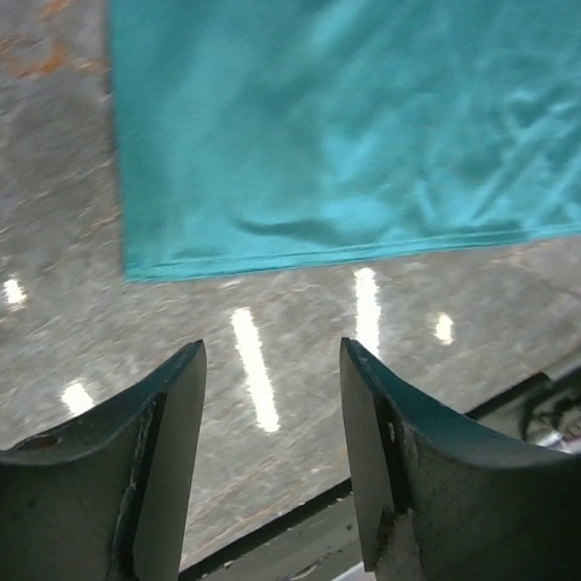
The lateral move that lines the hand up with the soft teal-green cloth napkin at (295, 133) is 0.4 in right.
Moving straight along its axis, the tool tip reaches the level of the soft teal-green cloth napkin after 3.2 in.
